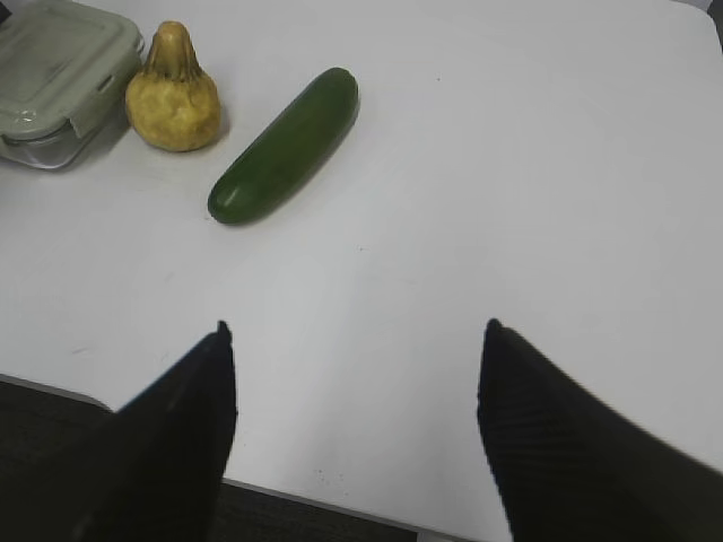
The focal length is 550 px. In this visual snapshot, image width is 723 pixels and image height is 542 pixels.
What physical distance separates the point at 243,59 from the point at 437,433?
14.64 inches

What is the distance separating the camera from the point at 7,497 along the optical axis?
0.064 m

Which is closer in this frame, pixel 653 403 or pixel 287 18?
pixel 653 403

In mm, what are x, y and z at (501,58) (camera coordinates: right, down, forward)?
(136, -191, 553)

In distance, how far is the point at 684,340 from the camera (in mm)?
392

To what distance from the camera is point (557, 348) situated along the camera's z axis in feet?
1.246

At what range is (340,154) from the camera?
0.462 m

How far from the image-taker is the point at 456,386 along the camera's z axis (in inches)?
14.10

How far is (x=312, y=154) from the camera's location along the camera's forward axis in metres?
0.423

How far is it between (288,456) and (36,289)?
200 millimetres

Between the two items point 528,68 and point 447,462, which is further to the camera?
point 528,68

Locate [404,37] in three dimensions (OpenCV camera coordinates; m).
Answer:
(0.041, -0.213, 0.557)

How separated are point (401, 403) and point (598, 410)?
0.894ft

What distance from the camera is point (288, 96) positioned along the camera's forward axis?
494 millimetres

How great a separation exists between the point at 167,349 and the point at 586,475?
0.323 metres

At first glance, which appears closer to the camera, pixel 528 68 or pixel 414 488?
pixel 414 488

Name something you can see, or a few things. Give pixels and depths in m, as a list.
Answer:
- pear (173, 90): 0.397 m
- cucumber (284, 143): 0.407 m

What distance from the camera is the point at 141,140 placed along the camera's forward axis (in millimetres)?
448
